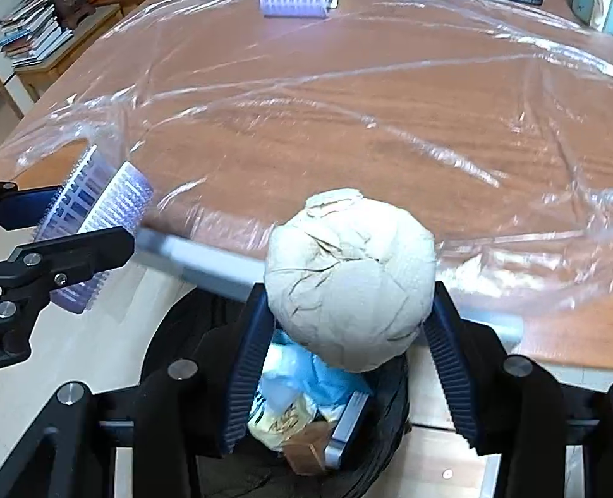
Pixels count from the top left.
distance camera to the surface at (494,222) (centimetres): 19.3
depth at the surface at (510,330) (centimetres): 14.6
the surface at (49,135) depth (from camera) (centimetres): 30.8
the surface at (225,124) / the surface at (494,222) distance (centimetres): 19.4
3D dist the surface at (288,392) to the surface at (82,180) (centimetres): 32.6
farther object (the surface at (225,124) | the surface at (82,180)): surface at (225,124)
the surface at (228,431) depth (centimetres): 7.0
